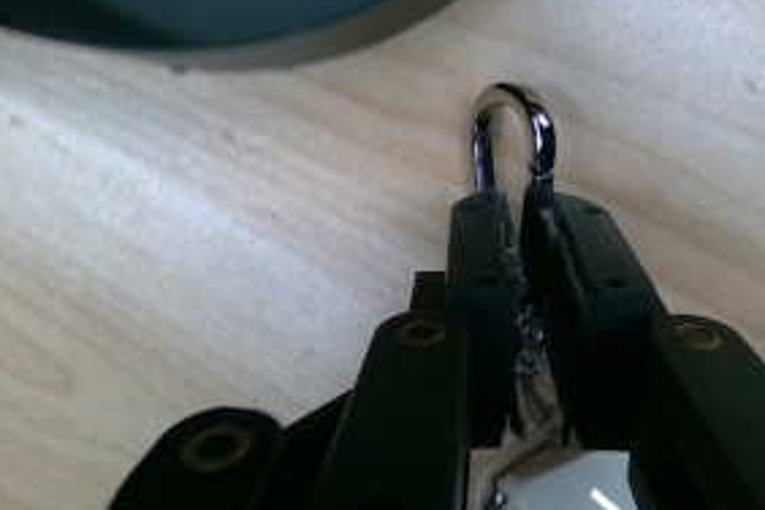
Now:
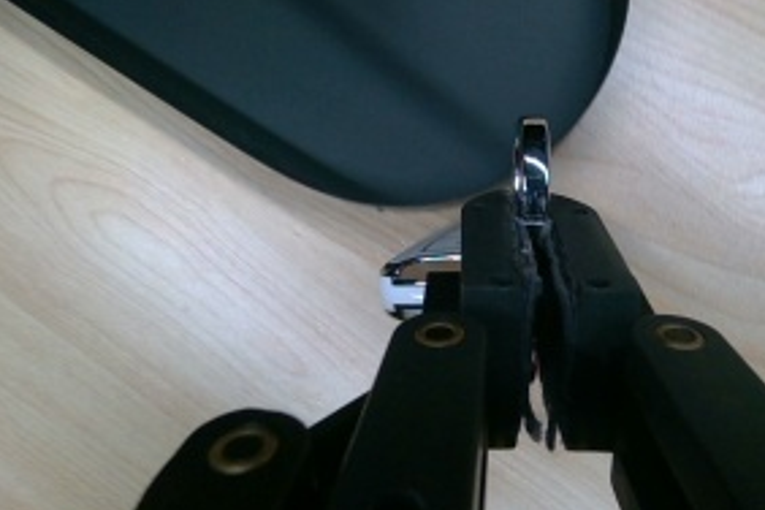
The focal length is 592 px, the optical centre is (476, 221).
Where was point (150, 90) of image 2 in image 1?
out of view
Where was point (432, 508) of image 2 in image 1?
on the gripper
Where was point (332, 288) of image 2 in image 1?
[101, 227]
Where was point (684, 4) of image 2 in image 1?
out of view
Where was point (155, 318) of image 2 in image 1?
out of view
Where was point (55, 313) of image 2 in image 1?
out of view
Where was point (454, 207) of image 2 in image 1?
[329, 59]
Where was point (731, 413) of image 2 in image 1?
on the gripper
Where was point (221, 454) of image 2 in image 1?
on the gripper
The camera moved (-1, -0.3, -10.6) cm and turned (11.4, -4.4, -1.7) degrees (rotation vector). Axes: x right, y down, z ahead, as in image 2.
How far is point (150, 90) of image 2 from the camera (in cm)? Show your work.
Same point in image 1: out of view, so can't triangulate
Depth ≈ 22.0 cm
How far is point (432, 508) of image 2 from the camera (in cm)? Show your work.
Same point in image 1: it moves with the camera, so can't triangulate
Depth ≈ 4.9 cm
